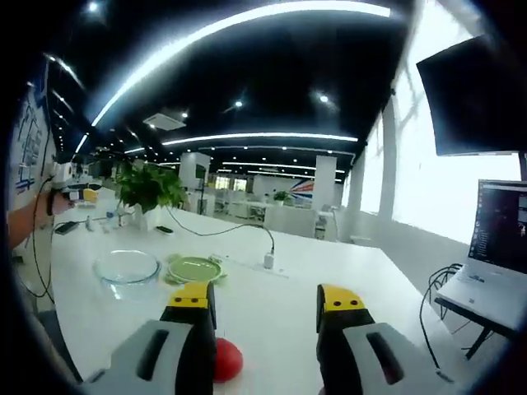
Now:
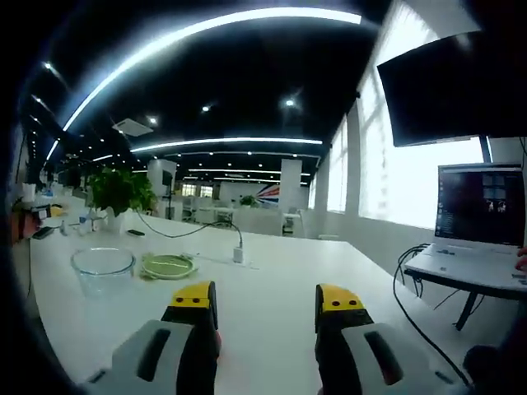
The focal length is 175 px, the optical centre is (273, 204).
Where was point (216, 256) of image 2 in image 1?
[246, 259]
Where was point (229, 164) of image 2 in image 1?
[263, 159]
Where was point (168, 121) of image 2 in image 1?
[199, 116]
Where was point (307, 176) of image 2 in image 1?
[342, 173]
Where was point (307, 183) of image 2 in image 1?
[341, 180]
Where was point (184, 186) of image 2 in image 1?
[218, 178]
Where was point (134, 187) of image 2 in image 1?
[163, 185]
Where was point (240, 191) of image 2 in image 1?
[274, 185]
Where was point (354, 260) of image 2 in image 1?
[385, 271]
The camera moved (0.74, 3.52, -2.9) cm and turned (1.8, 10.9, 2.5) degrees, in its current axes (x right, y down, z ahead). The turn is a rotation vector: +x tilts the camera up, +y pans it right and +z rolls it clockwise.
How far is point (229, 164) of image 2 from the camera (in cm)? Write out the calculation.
Match in image 1: (263, 159)
Lens distortion: small
Without the rotation = (263, 159) rotated by (-1.8, -10.9, -2.5) degrees = (227, 165)
Parallax in x = 227 − 229 = -2 px, too small to triangulate
Depth by eye ≈ 546.7 cm
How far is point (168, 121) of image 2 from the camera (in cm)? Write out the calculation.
Match in image 1: (199, 116)
Lens distortion: too large to triangulate
Depth by eye ≈ 329.3 cm
